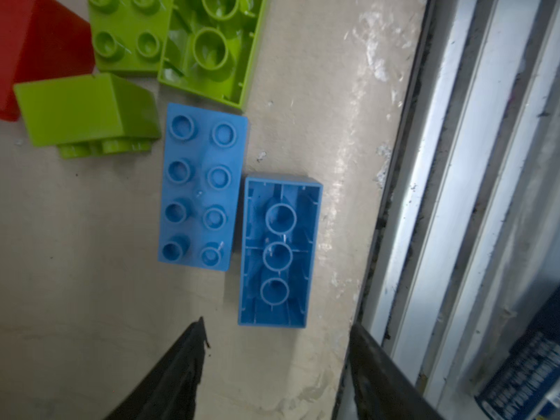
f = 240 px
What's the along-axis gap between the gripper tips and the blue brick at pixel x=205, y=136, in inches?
Roughly 1.4 in.
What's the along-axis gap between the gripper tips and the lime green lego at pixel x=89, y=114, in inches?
Roughly 0.9 in.
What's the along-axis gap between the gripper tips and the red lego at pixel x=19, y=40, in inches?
Roughly 1.1 in.
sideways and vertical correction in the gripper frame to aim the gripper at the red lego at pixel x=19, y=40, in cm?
Left 8.0 cm / up 9.8 cm.
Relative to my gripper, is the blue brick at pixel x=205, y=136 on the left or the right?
Left.
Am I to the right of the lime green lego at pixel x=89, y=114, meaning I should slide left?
Yes.
